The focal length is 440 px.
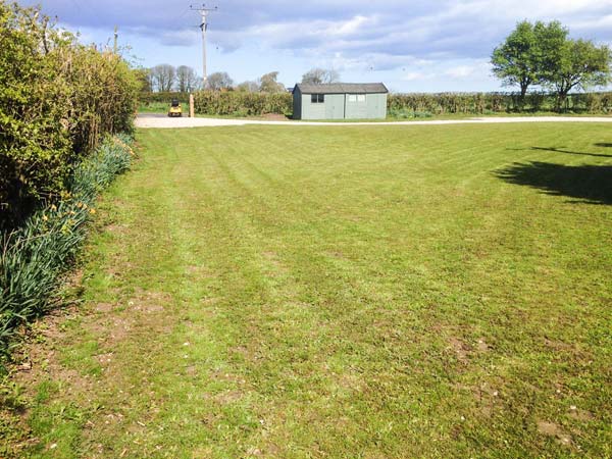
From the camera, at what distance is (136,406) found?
11.9ft

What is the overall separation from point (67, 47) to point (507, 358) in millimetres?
10431

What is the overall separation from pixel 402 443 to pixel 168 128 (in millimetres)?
28136

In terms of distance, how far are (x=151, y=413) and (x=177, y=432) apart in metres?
0.33

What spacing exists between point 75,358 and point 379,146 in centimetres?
1792

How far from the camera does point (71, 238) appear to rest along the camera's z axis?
627cm

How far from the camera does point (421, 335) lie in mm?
4699

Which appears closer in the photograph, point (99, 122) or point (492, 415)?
point (492, 415)

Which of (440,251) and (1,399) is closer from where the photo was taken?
(1,399)

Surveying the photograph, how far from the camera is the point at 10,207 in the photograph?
618cm

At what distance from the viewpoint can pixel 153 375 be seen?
13.2 feet

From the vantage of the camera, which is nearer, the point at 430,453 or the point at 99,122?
the point at 430,453

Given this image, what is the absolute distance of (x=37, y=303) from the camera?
15.7 ft

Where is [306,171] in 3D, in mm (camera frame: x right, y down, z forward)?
(16, -1822, 13883)

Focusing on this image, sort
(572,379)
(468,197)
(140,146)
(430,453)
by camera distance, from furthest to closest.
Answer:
(140,146)
(468,197)
(572,379)
(430,453)

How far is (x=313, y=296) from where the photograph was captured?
5.58m

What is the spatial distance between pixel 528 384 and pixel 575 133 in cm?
2606

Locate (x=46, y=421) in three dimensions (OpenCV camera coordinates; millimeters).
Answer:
(-2032, 1505, 3438)

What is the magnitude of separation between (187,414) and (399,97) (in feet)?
157

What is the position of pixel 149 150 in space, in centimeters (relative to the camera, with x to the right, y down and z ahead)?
(-626, -316, 1755)

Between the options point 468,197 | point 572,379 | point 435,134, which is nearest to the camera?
point 572,379

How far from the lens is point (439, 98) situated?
48.0m

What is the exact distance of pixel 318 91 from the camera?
1658 inches
